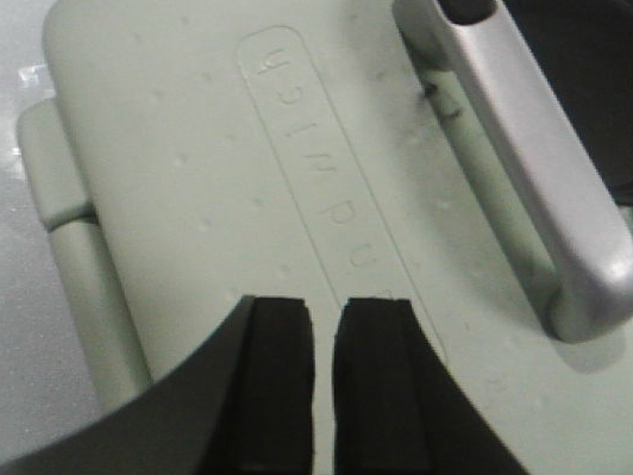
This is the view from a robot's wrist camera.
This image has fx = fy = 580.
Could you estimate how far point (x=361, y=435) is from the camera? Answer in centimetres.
Around 7.7 cm.
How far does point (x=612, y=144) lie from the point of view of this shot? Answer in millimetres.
Around 313 mm.
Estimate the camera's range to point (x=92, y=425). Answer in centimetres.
Around 7.5 cm.
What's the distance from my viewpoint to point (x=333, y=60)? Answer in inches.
Around 9.0 in.
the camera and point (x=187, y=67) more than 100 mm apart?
Yes.
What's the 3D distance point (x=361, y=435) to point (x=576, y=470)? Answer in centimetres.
Around 16.2 cm.
